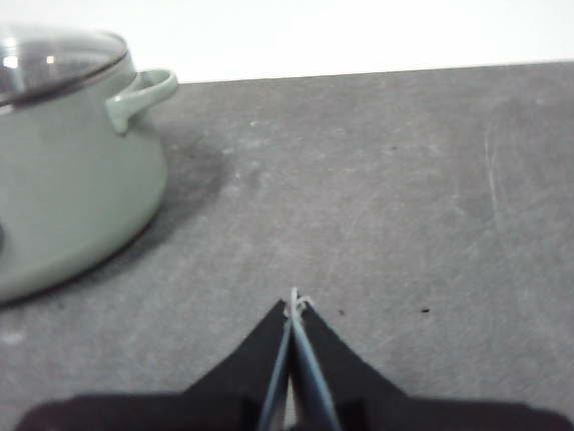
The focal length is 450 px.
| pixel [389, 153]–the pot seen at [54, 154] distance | 31 centimeters |
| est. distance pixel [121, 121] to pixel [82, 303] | 13 centimeters |
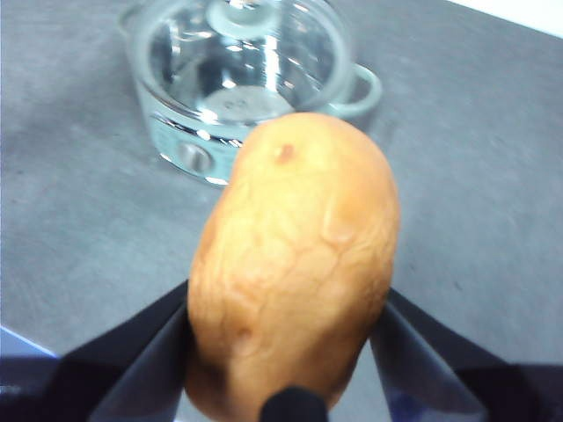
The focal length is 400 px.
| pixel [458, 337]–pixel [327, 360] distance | 3 centimeters |
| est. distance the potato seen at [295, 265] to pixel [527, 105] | 65 centimeters |
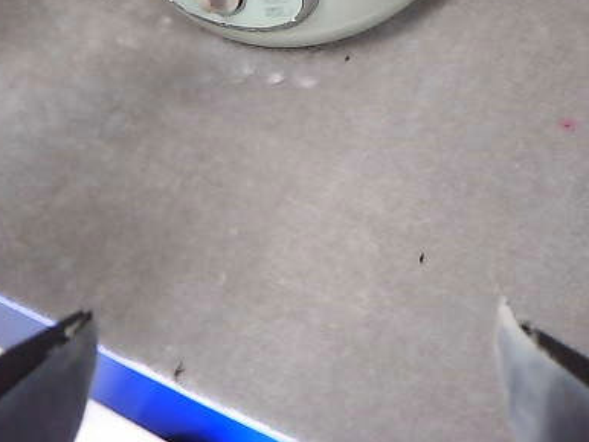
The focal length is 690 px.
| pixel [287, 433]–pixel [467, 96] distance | 25 centimeters |
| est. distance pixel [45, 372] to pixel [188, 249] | 34 centimeters |
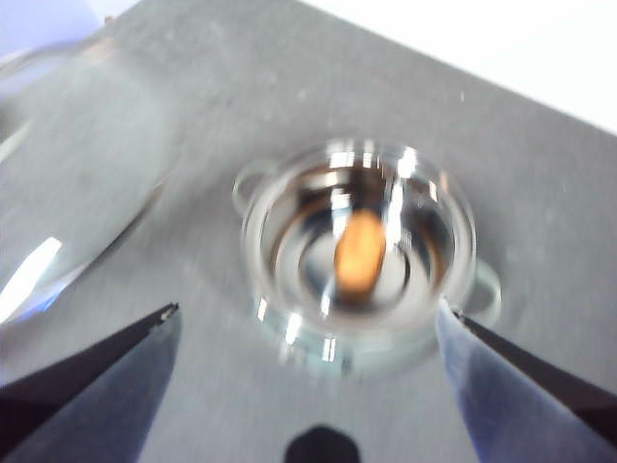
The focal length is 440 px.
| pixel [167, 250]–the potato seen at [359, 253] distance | 28 centimeters |
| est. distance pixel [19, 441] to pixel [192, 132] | 69 centimeters |
